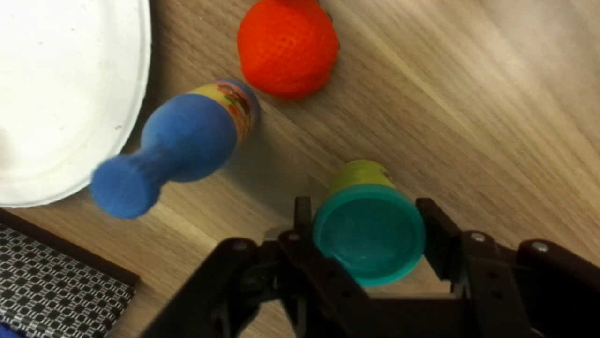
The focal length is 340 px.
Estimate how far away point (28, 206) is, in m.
0.208
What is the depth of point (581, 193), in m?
0.195
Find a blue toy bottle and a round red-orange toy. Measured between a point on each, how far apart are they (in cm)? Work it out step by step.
Blue toy bottle: pixel (187, 135), depth ≈ 11.5 cm
Round red-orange toy: pixel (288, 49), depth ≈ 13.7 cm
Difference in the image plane ≈ 4.9 cm
Depth difference = 13.7 − 11.5 = 2.2 cm
Total distance = √(difference in the image plane² + depth difference²) = √(4.9² + 2.2²) = 5.4 cm
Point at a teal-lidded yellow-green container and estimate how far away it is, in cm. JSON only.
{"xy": [370, 235], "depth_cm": 15.8}
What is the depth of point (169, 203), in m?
0.218
